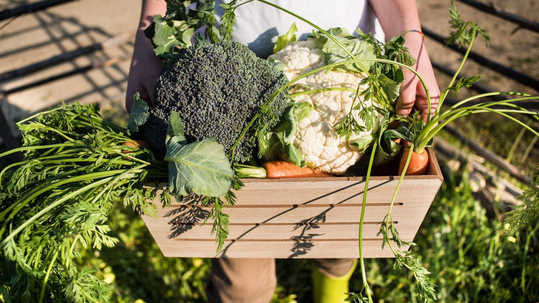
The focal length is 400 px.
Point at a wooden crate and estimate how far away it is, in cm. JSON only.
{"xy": [299, 217], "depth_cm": 54.0}
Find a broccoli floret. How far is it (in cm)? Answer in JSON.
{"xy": [214, 95], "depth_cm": 52.4}
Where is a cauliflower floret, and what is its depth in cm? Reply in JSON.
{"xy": [324, 108], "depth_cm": 56.1}
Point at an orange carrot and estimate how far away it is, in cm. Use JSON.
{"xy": [291, 171], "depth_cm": 55.4}
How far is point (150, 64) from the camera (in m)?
0.620
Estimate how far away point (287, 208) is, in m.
0.529
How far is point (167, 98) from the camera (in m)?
0.529
